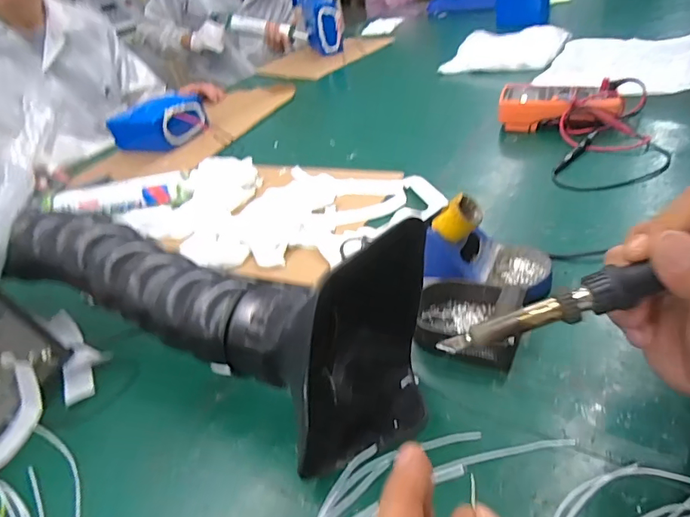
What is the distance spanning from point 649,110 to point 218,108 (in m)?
0.89

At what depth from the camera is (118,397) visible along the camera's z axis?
47.1 centimetres

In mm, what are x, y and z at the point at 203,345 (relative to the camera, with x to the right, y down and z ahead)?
(-109, 67, 375)

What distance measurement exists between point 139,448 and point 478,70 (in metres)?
0.94

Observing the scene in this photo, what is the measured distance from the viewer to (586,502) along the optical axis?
0.927 ft

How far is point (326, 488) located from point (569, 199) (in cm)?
43.5

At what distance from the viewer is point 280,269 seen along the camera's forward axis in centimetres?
56.7

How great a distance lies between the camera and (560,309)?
21.7 centimetres

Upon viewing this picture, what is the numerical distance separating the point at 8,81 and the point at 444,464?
122.6cm

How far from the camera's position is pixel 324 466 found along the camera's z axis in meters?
0.35

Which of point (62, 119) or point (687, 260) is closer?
point (687, 260)

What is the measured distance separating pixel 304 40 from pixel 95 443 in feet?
4.31

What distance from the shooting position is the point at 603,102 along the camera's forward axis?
2.202ft

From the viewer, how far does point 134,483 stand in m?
0.40

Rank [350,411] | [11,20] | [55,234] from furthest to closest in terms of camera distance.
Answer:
[11,20] → [55,234] → [350,411]

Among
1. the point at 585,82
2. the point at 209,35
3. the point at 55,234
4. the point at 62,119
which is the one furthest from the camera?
the point at 209,35

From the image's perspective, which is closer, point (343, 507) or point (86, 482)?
point (343, 507)

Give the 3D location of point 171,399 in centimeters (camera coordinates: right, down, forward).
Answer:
(-16.6, 13.6, 46.9)

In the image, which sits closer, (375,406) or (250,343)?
(250,343)

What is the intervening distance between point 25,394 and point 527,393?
45.2 centimetres

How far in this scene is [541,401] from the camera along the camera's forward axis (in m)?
0.35

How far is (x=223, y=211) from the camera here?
69.8 cm

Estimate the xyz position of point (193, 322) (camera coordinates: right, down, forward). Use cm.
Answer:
(-11.7, 5.0, 37.9)
